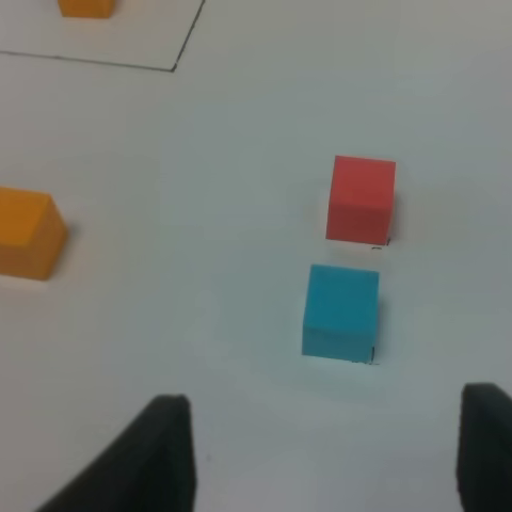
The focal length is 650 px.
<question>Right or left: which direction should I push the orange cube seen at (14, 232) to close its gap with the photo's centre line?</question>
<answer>Right.</answer>
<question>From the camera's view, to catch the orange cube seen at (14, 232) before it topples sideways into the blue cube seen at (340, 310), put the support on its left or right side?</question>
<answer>Right.</answer>
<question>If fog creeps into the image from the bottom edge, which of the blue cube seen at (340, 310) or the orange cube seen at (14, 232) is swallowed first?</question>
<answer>The blue cube.</answer>
